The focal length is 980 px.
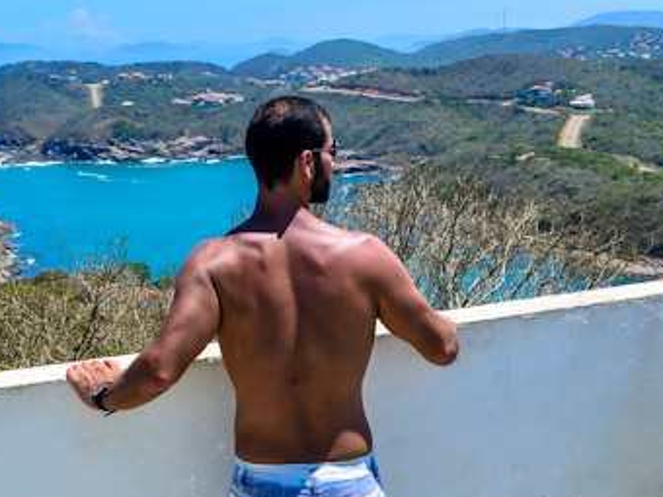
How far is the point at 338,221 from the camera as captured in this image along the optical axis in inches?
481

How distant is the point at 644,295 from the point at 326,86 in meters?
70.0

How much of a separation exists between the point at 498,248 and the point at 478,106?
51037mm

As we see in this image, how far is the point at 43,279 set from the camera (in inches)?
404

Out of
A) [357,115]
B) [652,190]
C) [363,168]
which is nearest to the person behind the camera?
[652,190]

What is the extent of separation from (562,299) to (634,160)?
4335 cm

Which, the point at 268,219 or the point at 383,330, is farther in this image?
the point at 383,330

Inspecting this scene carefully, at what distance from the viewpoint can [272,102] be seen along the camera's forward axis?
1.71 metres

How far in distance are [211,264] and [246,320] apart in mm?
118

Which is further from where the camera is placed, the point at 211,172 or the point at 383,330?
the point at 211,172

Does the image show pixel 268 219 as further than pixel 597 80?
No

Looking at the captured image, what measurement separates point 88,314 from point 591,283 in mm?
6295

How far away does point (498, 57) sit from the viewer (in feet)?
255

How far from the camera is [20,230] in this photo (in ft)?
188

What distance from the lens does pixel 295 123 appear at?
1.74 metres

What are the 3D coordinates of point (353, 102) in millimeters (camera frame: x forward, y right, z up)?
(60311, 1322, 8955)

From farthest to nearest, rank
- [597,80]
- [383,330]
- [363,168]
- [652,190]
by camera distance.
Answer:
[597,80] → [363,168] → [652,190] → [383,330]

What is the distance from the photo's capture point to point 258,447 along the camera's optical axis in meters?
1.77

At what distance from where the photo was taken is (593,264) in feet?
38.1

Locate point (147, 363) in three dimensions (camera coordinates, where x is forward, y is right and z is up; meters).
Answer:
(1.69, -0.32, -0.20)

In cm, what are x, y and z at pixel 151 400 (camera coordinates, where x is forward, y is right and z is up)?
(183, -34, -29)

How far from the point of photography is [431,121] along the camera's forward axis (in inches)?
2080

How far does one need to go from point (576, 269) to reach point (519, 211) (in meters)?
2.37
